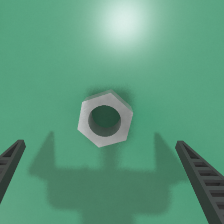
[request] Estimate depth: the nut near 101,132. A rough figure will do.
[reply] 14 cm
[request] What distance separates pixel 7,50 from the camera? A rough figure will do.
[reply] 14 cm
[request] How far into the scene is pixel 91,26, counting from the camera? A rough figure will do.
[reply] 13 cm
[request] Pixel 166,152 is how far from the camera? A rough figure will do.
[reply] 16 cm
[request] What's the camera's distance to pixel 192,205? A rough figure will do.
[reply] 17 cm
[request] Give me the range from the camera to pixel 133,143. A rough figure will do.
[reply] 16 cm
